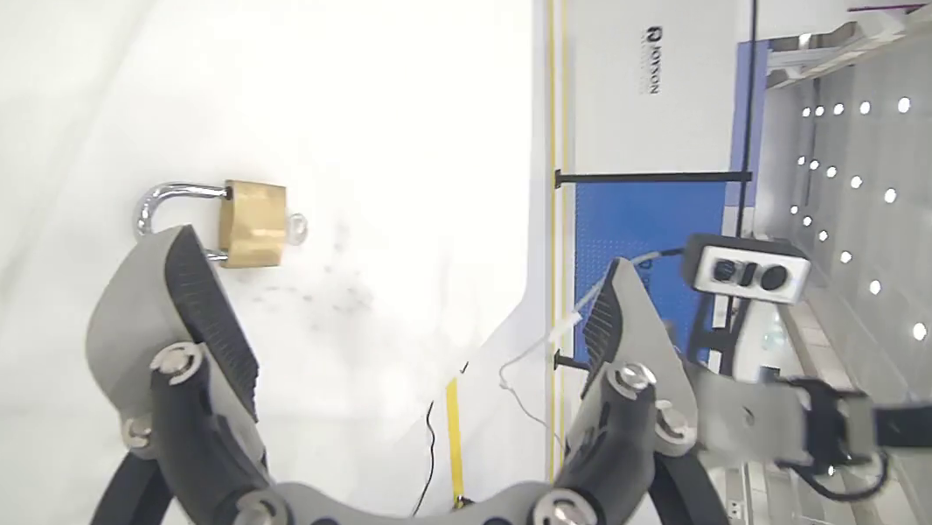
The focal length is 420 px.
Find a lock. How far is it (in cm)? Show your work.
Pixel: (257, 225)
Edges: (221, 187), (221, 264)
Size in the image = 264 - 187 = 77 px
Physical size ≈ 3.9 cm
Depth = focal length × physical size / size in the image = 420 × 3.9 / 77 = 21.3 cm
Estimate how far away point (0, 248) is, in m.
0.139
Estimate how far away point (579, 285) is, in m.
3.121
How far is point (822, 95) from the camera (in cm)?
485.9
